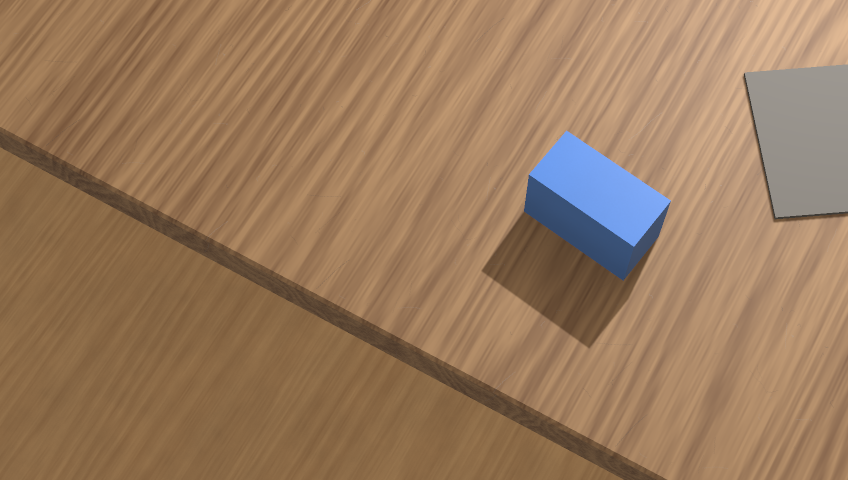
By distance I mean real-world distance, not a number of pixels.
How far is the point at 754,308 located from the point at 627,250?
0.079m

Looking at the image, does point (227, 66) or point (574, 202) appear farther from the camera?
point (227, 66)

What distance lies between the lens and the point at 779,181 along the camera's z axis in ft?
2.488

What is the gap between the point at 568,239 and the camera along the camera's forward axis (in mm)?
744

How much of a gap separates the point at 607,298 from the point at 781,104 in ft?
0.504

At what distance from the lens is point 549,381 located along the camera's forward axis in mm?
714

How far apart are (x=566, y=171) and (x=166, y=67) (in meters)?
0.239

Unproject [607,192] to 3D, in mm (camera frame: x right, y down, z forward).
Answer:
(93, -24, 711)

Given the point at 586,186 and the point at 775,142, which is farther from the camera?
the point at 775,142

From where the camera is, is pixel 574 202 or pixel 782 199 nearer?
pixel 574 202

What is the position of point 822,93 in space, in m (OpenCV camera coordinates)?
(0.221, -0.081, 0.781)

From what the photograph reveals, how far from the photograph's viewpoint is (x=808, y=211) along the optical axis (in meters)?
0.751

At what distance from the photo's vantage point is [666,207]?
70.9 centimetres

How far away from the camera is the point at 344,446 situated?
133.7 centimetres

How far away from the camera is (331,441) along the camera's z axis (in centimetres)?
133.9

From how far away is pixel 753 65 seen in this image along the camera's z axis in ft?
2.598

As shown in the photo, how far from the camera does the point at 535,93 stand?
2.576 feet

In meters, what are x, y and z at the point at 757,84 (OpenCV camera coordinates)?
(0.186, -0.087, 0.784)

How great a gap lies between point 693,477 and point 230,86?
1.080 feet

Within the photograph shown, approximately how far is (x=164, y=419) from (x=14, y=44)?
618mm

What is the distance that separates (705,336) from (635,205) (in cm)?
7.9
